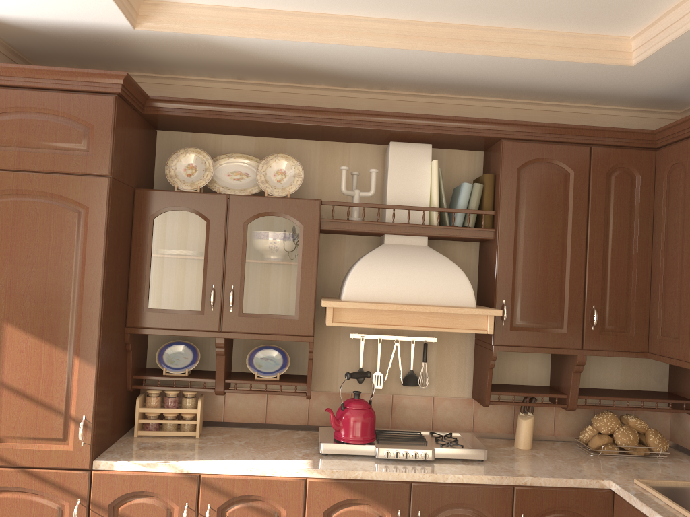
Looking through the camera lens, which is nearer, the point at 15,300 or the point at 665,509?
the point at 665,509

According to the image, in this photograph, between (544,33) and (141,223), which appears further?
(141,223)

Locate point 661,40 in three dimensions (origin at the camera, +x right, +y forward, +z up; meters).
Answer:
(1.17, 2.21, 0.81)

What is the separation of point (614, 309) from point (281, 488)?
64.4 inches

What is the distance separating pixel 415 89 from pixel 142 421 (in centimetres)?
197

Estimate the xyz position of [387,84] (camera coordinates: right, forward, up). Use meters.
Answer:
(0.20, 2.82, 0.82)

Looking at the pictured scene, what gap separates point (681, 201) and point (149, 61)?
2.38 meters

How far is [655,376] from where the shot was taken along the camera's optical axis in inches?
118

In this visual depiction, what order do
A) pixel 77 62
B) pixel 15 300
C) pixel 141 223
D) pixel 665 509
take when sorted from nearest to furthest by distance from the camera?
pixel 665 509
pixel 15 300
pixel 141 223
pixel 77 62

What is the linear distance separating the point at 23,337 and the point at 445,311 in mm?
1644

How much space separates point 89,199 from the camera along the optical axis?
2.27m

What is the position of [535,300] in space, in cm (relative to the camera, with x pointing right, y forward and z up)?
(85, 266, -19)

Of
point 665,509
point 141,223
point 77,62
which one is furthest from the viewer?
point 77,62

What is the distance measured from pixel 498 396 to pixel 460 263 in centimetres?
66

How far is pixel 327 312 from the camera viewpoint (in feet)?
8.15

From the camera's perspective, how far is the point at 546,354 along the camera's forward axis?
9.71 feet

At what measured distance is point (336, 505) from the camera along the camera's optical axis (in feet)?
7.53

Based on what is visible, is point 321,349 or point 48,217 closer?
point 48,217

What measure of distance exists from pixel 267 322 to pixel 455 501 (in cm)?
105

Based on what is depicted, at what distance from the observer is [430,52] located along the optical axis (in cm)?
240

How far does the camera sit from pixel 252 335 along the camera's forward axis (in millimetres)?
2585

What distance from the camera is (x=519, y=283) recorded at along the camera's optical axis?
266 centimetres

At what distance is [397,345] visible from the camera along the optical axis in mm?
2887
